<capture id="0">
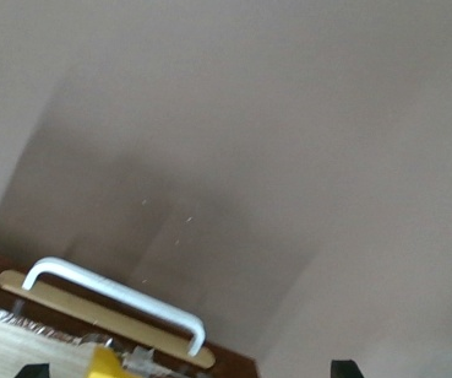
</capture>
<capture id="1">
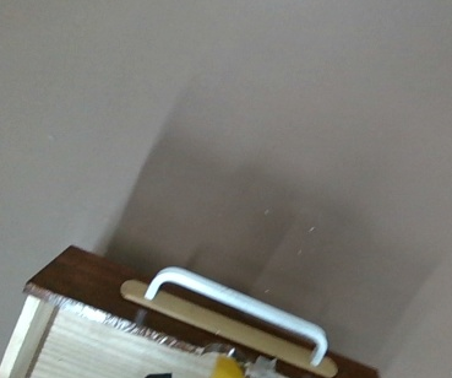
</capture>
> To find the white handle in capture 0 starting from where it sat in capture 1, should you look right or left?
Left
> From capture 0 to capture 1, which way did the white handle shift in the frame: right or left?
Right
